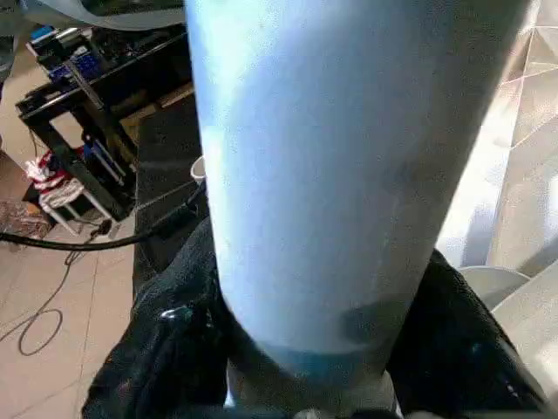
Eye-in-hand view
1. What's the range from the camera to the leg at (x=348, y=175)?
About 4.7 centimeters.
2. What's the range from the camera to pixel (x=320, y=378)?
About 7.2 centimeters.
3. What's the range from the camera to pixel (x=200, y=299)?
About 6.7 centimeters.
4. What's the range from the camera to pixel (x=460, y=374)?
About 6.1 centimeters.
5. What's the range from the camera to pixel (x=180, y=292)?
About 6.8 centimeters.
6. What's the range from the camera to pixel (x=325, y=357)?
About 6.8 centimeters.
